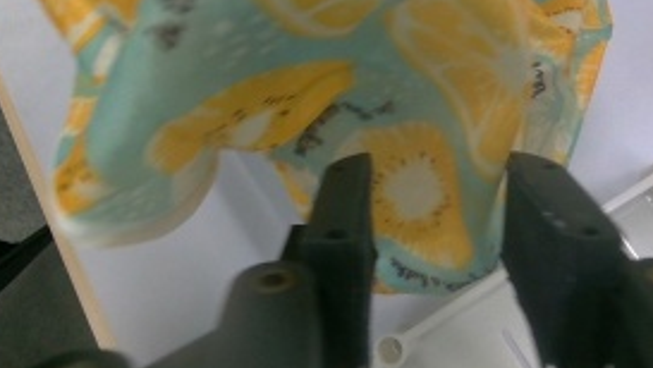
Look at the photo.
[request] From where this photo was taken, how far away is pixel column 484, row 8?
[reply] 8 cm
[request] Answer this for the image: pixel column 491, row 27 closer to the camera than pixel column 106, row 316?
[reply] yes
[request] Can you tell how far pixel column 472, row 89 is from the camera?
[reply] 9 cm
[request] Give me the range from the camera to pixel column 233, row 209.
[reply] 33 cm
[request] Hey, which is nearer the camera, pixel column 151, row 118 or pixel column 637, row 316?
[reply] pixel column 637, row 316
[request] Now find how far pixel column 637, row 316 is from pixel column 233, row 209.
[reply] 28 cm
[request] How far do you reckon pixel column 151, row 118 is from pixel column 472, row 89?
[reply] 5 cm
